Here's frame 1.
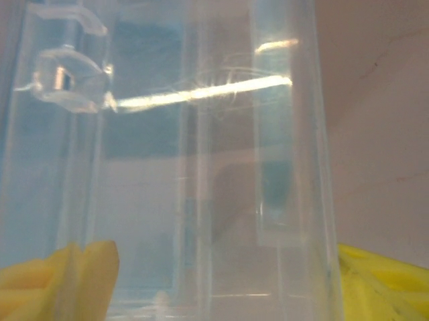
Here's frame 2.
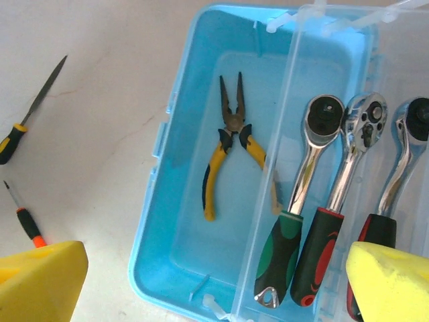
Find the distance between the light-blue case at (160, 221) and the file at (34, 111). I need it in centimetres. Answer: It's about 26.3cm.
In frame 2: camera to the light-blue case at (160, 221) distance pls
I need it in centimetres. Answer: Its depth is about 25.0cm.
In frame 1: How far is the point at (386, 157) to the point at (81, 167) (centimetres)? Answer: About 31.8cm apart.
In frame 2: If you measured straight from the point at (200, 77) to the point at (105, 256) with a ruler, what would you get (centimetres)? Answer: I get 23.1cm.
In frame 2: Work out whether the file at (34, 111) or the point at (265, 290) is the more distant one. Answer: The file at (34, 111), it's more distant.
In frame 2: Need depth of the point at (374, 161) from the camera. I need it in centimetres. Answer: Estimated at 17.5cm.
